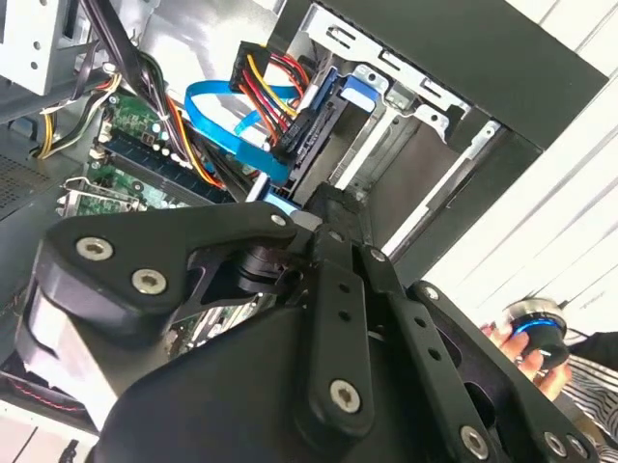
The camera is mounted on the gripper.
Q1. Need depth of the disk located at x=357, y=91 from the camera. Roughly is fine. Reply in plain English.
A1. Maybe 17 cm.

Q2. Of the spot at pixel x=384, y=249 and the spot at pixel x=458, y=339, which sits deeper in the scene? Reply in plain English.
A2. My answer is the spot at pixel x=384, y=249.

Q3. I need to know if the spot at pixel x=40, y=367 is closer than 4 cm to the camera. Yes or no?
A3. no

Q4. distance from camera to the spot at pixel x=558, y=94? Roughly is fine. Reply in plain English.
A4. Looks like 16 cm.

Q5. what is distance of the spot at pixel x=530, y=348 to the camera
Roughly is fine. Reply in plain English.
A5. Around 41 cm.

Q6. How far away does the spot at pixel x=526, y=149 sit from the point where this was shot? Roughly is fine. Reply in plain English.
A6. Approximately 17 cm.

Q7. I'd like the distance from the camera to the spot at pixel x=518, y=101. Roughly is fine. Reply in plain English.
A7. That's 16 cm.

